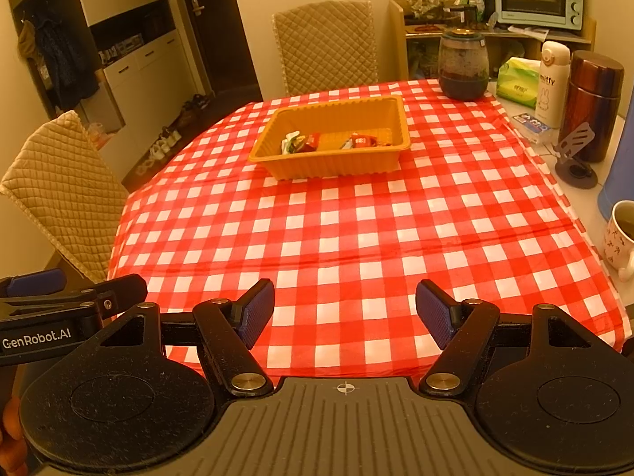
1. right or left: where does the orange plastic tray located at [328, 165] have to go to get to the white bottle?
right
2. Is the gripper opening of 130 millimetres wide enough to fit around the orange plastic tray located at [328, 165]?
nope
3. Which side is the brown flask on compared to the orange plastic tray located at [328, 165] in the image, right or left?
right
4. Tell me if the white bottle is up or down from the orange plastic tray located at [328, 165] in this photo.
up
